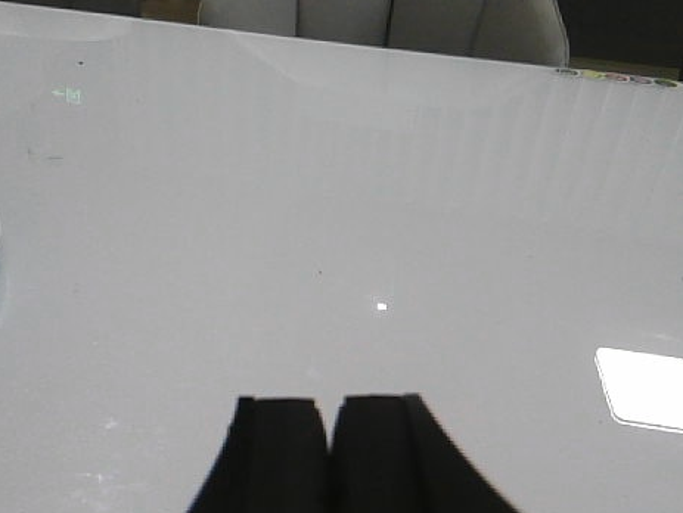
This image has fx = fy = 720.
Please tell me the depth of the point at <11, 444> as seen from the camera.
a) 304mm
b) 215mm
a
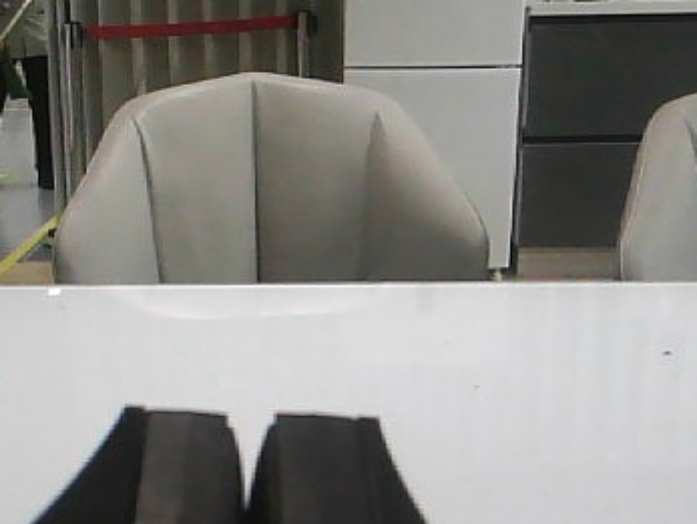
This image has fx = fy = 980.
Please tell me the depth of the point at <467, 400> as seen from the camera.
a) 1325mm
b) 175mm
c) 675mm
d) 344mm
c
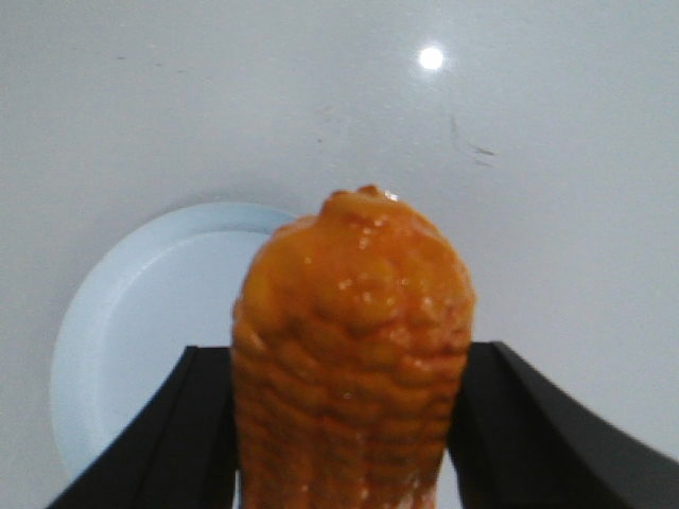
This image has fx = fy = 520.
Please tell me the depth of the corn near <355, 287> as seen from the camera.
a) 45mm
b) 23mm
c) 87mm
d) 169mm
c
